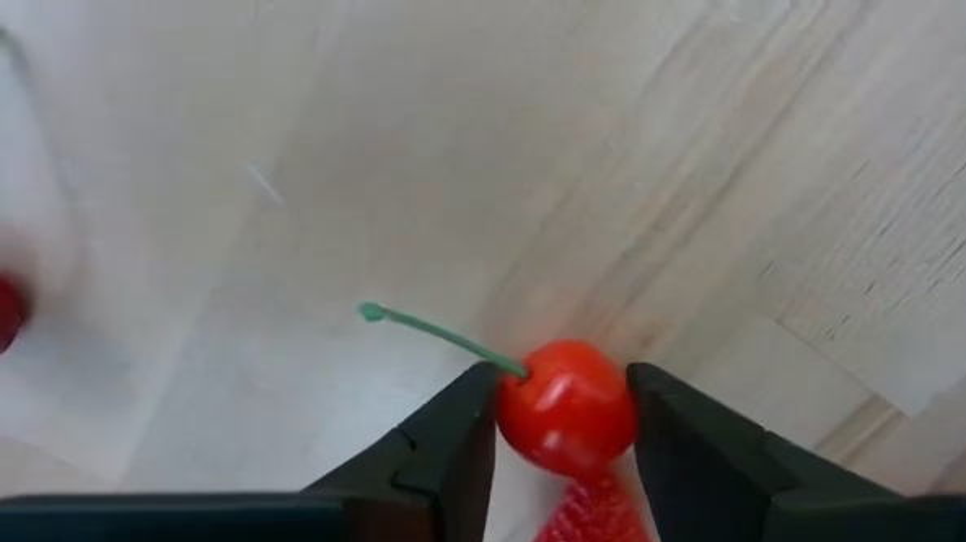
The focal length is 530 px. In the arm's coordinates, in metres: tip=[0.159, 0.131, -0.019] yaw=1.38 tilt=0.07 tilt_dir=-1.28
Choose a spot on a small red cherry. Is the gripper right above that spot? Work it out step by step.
Small red cherry: at (567, 406)
Where the gripper would land: (574, 389)
Gap right in the image ~ -0.001 m
Gap up in the image ~ 0.006 m, after correcting for the viewing angle (in raw pixels, the point is below the landing spot)
Image right, in the arm's axes = (cos(yaw), sin(yaw)) = (cos(1.38), sin(1.38)) = (0.190, 0.982)
Image up, in the arm's axes = (-sin(yaw), cos(yaw)) = (-0.982, 0.190)
Move = gap right * image right + gap up * image up = -0.001 * (0.190, 0.982) + 0.006 * (-0.982, 0.190) = (-0.006, 0.000) m
New position = tip + move = (0.159, 0.131) + (-0.006, 0.000) = (0.153, 0.131) m
Length of the move = sqrt((-0.006)**2 + 0.000**2) = 0.006 m
Lined up (within 0.02 m)? 0.006 < 0.02, so yes
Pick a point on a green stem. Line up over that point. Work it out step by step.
Green stem: at (440, 332)
Where the gripper would land: (574, 389)
Gap right in the image ~ -0.025 m
Gap up in the image ~ 0.015 m
Image right, in the arm's axes = (cos(yaw), sin(yaw)) = (cos(1.38), sin(1.38)) = (0.190, 0.982)
Image up, in the arm's axes = (-sin(yaw), cos(yaw)) = (-0.982, 0.190)
Move = gap right * image right + gap up * image up = -0.025 * (0.190, 0.982) + 0.015 * (-0.982, 0.190) = (-0.019, -0.022) m
New position = tip + move = (0.159, 0.131) + (-0.019, -0.022) = (0.140, 0.109) m
Length of the move = sqrt((-0.019)**2 + (-0.022)**2) = 0.029 m
Lined up already (within 0.02 m)? 0.029 >= 0.02, so no
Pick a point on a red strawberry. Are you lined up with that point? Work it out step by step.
Red strawberry: at (590, 537)
Where the gripper would land: (574, 389)
Gap right in the image ~ 0.004 m
Gap up in the image ~ -0.024 m
Image right, in the arm's axes = (cos(yaw), sin(yaw)) = (cos(1.38), sin(1.38)) = (0.190, 0.982)
Image up, in the arm's axes = (-sin(yaw), cos(yaw)) = (-0.982, 0.190)
Move = gap right * image right + gap up * image up = 0.004 * (0.190, 0.982) + (-0.024) * (-0.982, 0.190) = (0.024, -0.001) m
New position = tip + move = (0.159, 0.131) + (0.024, -0.001) = (0.183, 0.130) m
Length of the move = sqrt(0.024**2 + (-0.001)**2) = 0.024 m
Lined up (within 0.02 m)? 0.024 >= 0.02, so no
